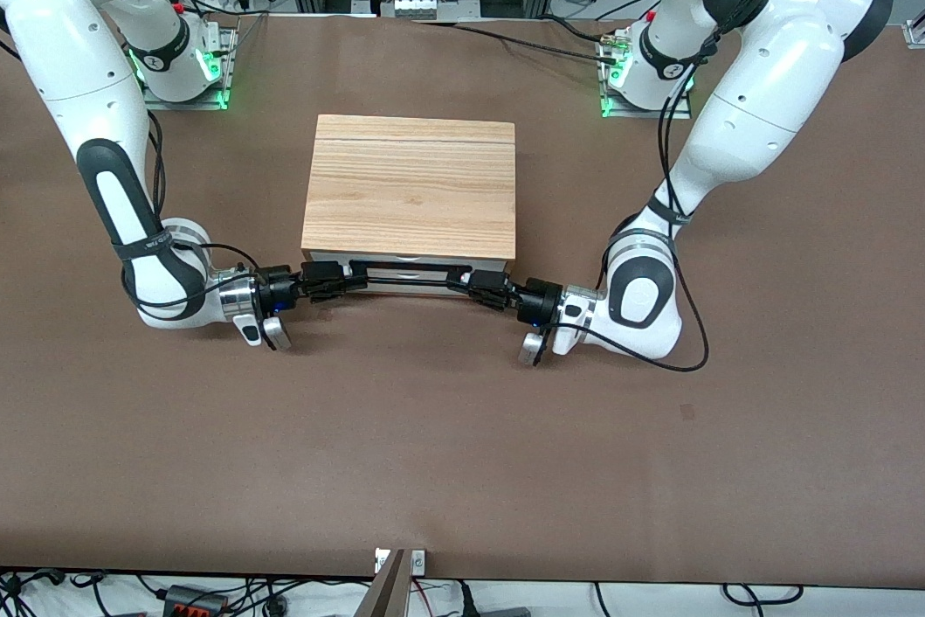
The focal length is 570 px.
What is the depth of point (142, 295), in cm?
76.1
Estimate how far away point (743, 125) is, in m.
0.668
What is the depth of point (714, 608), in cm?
94.8
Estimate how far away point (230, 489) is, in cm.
100.3
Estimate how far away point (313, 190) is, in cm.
95.6
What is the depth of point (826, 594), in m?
0.954
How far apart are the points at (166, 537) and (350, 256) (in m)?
0.578
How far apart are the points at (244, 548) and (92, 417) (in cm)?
37.4
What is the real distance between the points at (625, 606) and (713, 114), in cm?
77.7
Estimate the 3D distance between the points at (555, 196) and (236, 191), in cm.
67.2
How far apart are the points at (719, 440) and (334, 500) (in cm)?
70.1
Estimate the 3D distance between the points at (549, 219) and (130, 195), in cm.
79.4
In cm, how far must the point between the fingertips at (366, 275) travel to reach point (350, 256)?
4.5
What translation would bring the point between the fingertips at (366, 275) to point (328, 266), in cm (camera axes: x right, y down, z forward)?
-5.6, -1.3, -5.1
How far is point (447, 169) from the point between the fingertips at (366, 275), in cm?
22.8
